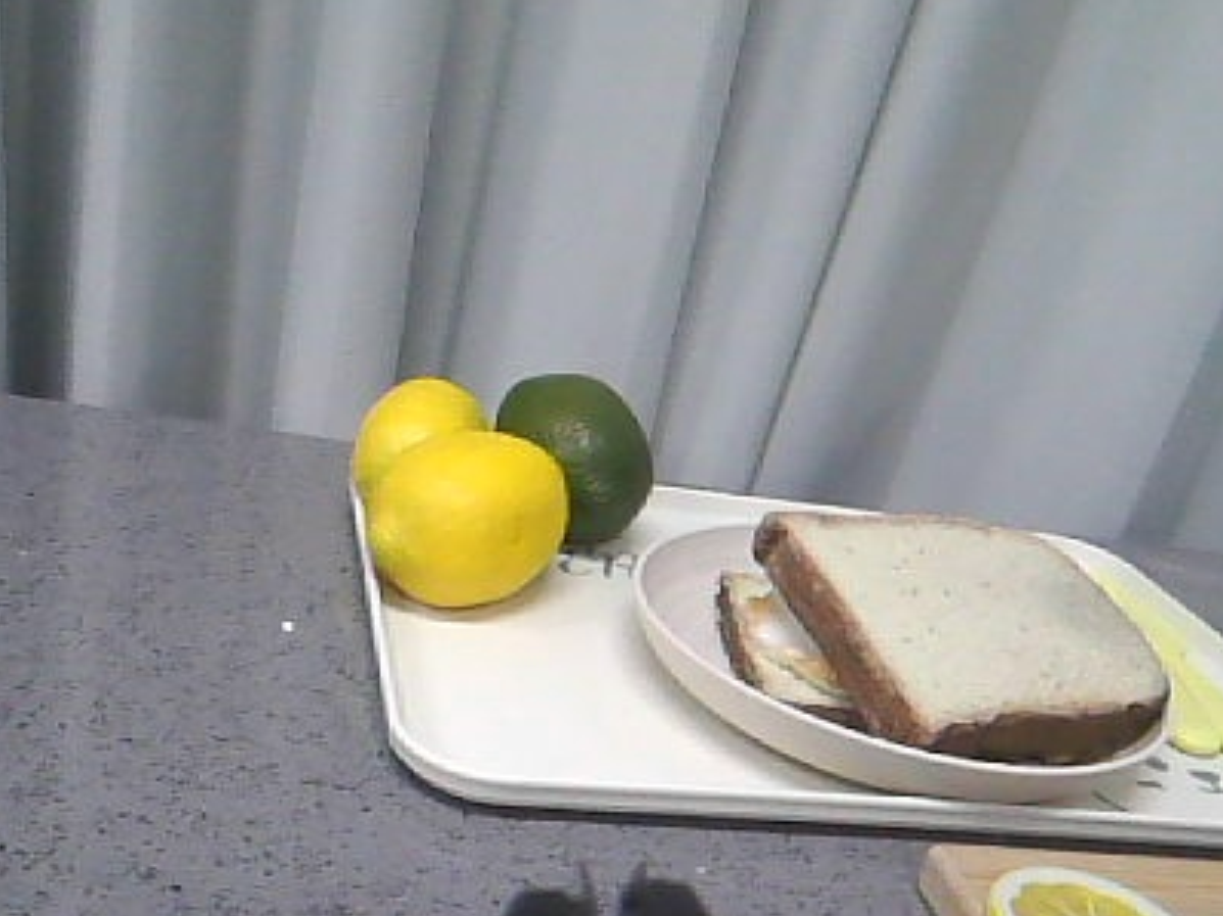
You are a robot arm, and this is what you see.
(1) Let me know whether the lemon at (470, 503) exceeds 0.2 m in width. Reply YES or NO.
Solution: NO
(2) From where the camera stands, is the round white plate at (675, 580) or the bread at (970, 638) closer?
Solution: The bread
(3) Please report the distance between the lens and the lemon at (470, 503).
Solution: 0.532 m
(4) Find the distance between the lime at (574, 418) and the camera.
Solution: 0.610 m
